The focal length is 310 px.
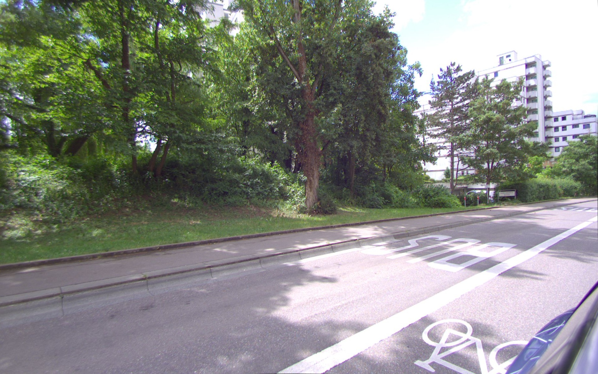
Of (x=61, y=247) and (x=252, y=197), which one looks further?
(x=252, y=197)

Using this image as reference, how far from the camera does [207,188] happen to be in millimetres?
13378

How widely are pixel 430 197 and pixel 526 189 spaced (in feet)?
32.7

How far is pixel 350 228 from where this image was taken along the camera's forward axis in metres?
9.55

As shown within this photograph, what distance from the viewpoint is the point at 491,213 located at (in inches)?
584

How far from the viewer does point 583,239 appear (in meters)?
8.52

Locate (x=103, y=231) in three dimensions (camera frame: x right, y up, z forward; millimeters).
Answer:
(-5397, -1294, 8717)

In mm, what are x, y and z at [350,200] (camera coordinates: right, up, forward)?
(3358, -997, 18582)

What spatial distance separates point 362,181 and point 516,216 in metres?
10.6

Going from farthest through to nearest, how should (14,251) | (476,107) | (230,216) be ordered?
1. (476,107)
2. (230,216)
3. (14,251)

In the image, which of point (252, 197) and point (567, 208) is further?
point (567, 208)

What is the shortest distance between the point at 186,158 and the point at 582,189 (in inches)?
1733

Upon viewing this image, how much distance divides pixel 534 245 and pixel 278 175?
11.2 m

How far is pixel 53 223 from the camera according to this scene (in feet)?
29.7

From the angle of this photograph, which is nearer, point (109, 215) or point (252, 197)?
point (109, 215)

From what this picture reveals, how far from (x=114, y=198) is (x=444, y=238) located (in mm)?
11193

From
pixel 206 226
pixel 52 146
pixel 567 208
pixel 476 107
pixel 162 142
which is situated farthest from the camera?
pixel 476 107

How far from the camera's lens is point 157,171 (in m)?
13.8

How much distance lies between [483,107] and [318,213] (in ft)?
59.5

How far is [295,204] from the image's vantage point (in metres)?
14.3

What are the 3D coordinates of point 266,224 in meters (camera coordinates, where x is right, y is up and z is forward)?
(-0.89, -1.22, 9.61)

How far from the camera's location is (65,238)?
7.89 meters

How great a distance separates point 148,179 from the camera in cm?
1323
